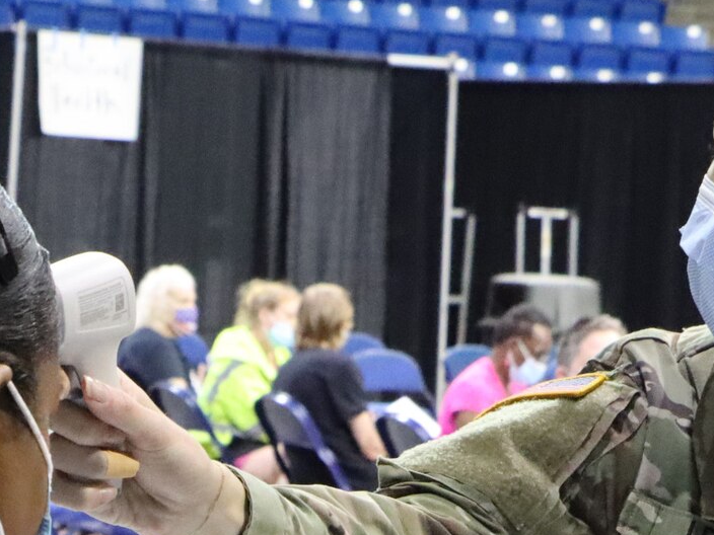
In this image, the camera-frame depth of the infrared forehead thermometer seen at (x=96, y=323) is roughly 77.0 in.
